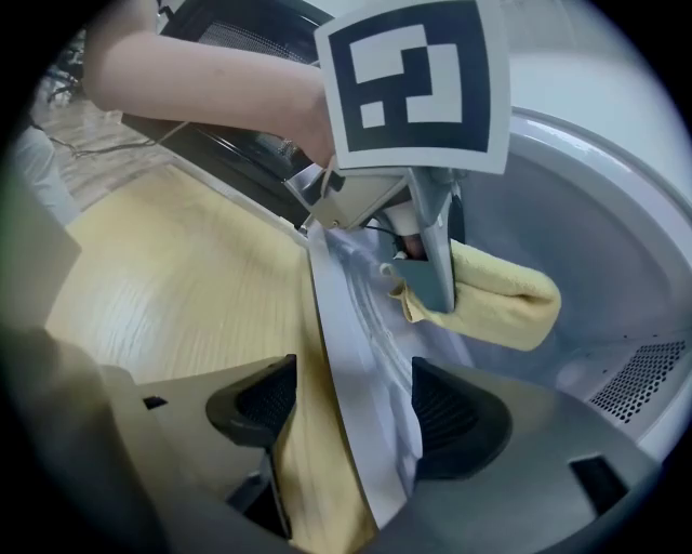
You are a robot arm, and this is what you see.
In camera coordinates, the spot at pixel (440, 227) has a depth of 0.098m.
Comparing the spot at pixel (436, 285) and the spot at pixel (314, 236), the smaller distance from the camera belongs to the spot at pixel (436, 285).
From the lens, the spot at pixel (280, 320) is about 0.131m away.
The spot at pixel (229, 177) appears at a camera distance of 0.163m.
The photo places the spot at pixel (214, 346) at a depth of 0.082m.
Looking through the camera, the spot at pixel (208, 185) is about 0.158m away.
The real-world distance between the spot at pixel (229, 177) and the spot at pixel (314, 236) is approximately 0.137m.
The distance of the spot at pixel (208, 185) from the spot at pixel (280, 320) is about 0.202m.
